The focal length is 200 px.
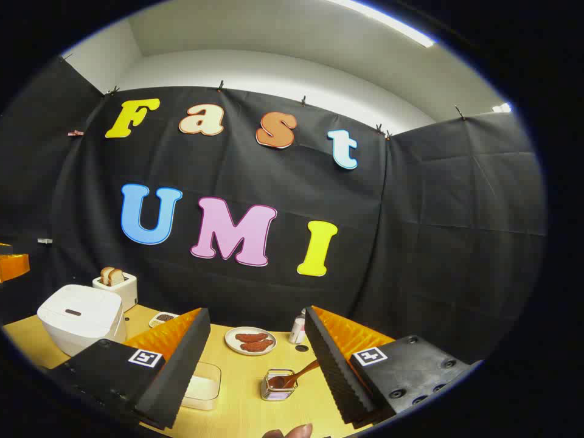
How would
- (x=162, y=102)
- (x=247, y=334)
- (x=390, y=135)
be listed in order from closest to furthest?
(x=247, y=334) → (x=162, y=102) → (x=390, y=135)

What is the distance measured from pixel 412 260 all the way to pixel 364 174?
1.947ft

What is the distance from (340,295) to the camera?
951mm

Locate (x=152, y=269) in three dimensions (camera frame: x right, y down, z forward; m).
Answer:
(-0.633, 0.271, 0.708)

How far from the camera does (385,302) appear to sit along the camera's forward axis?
33.04 inches

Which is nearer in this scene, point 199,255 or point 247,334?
point 247,334

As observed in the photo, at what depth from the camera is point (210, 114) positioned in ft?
2.715

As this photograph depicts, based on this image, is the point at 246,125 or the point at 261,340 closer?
the point at 261,340

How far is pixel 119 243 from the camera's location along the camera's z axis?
2.100ft

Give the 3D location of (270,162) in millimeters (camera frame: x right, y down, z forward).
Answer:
(-96, -311, 905)

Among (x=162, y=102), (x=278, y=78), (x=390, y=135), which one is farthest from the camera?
(x=390, y=135)

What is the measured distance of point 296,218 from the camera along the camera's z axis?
0.913 metres

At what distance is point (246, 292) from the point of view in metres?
0.819

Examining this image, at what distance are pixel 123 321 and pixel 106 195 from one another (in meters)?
0.681

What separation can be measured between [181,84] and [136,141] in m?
0.554

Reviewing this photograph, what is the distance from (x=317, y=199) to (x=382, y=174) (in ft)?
1.729

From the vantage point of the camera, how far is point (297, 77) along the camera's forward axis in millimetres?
1096

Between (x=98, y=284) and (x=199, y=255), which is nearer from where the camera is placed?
(x=98, y=284)

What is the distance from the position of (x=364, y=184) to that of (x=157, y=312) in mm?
1279

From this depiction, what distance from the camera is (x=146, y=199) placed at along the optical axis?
71.2 centimetres

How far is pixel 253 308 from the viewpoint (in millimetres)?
820

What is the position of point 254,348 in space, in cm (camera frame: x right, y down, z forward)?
(-10.7, 52.3, 54.3)

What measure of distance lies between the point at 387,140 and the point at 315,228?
91.7 cm
